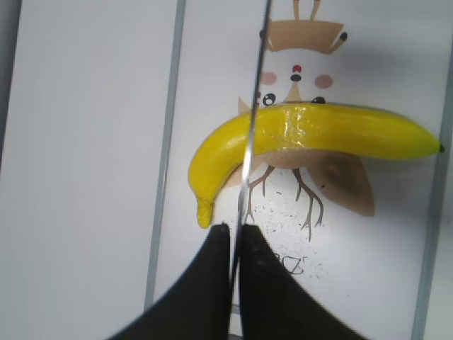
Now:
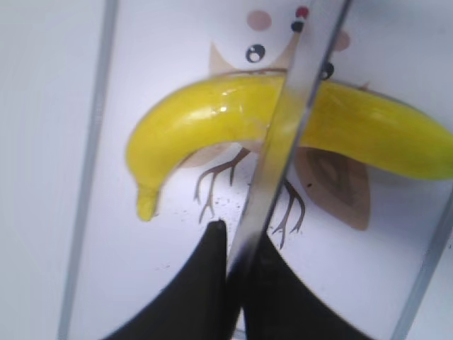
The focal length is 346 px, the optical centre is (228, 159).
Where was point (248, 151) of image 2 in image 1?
[273, 167]
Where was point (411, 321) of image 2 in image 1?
[430, 291]
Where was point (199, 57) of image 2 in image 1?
[230, 107]
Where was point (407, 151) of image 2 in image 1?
[383, 147]
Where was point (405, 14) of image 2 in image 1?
[368, 56]
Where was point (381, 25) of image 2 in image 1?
[353, 66]
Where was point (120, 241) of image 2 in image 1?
[188, 251]
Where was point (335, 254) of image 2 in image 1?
[353, 239]
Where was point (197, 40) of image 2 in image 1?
[228, 96]
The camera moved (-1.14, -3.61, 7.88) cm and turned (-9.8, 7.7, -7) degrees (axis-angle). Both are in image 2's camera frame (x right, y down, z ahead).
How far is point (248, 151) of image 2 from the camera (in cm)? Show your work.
Same point in image 1: (273, 167)
Lens distortion: small
Without the rotation = (273, 167) rotated by (9.8, -7.7, 7) degrees = (229, 110)
Parallax in y = 110 - 151 = -41 px
Pixels from centre = 110 - 159 = -49 px
Depth = (focal length * move down - pixels from centre * move ahead) / parallax = (346 * (-3.61) - (-49) * 7.88) / (-41) = (-1249.06 - (-386.12)) / (-41) = -862.94 / (-41) = 21.0 cm
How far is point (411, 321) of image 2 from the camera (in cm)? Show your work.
Same point in image 1: (430, 291)
Lens distortion: small
Without the rotation = (430, 291) rotated by (9.8, -7.7, 7) degrees = (352, 239)
Parallax in y = 239 - 321 = -82 px
Pixels from centre = 239 - 159 = 80 px
Depth = (focal length * move down - pixels from centre * move ahead) / parallax = (346 * (-3.61) - 80 * 7.88) / (-82) = (-1249.06 - 630.4) / (-82) = -1879.46 / (-82) = 22.9 cm
